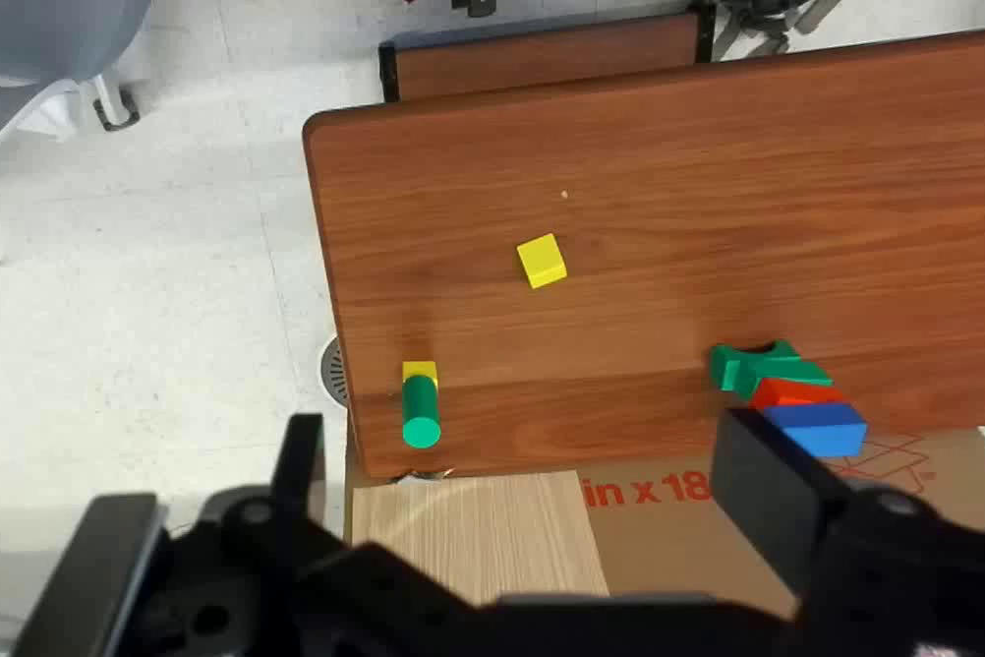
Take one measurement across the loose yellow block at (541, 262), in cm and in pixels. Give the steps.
Physical size ~ 3.8 cm
Opposite edges: (533, 239), (550, 284)
Size in pixels = sqrt((550 - 533)**2 + (284 - 239)**2) = 48 px
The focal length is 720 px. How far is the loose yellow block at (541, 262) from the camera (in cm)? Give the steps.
Distance = focal length * physical size / size in pixels = 720 * 3.8 / 48 = 57.0 cm
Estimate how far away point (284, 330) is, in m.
1.51
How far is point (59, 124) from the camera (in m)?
0.70
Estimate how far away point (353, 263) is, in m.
0.59
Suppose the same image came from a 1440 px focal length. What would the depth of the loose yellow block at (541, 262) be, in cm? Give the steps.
Distance = focal length * physical size / size in pixels = 1440 * 3.8 / 48 = 114.0 cm
